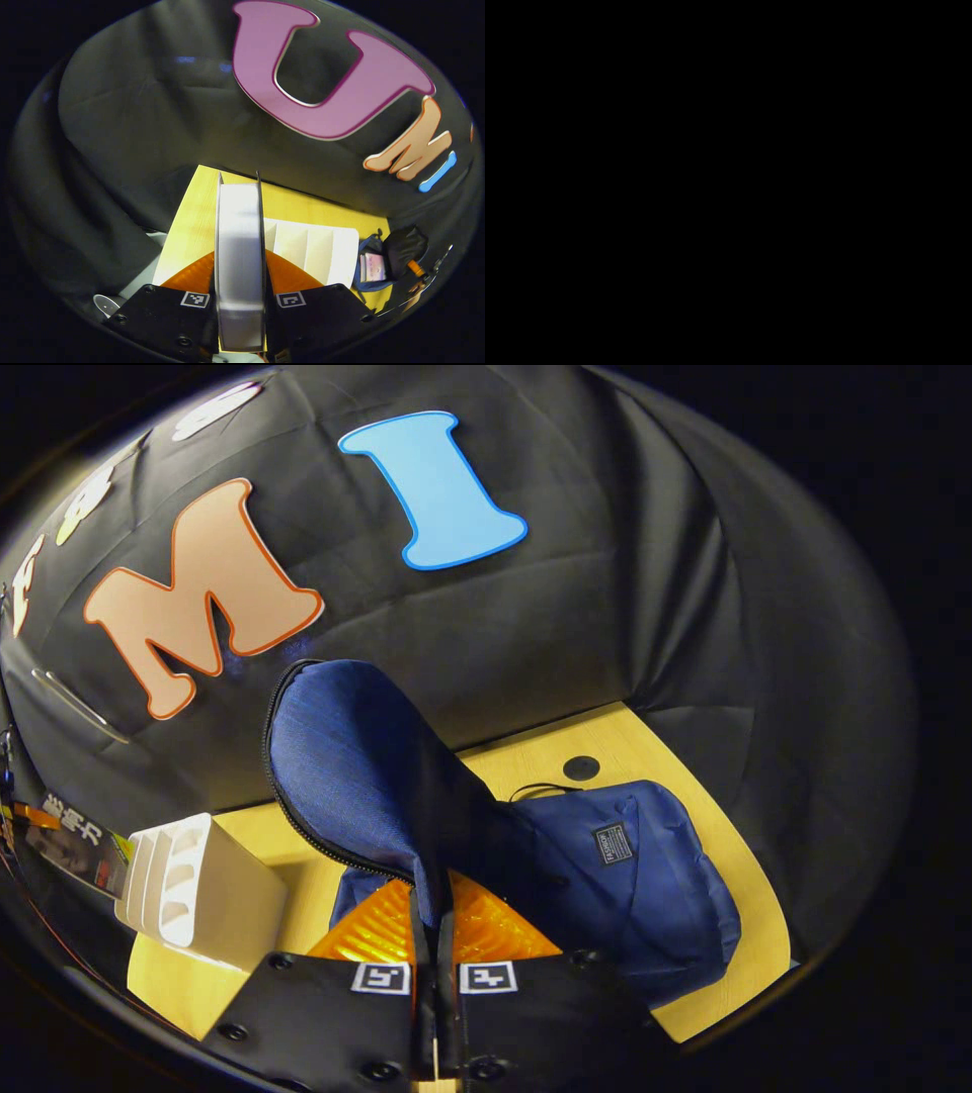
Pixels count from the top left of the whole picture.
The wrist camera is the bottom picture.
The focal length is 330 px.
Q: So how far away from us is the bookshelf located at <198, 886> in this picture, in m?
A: Approximately 0.214 m
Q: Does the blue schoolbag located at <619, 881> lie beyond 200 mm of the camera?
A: Yes
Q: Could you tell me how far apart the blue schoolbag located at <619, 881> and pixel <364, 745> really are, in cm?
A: Approximately 27.6 cm
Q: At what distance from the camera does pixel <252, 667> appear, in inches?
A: Approximately 14.3 in
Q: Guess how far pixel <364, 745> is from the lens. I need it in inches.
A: Approximately 4.5 in
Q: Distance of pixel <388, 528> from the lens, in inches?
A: Approximately 12.0 in
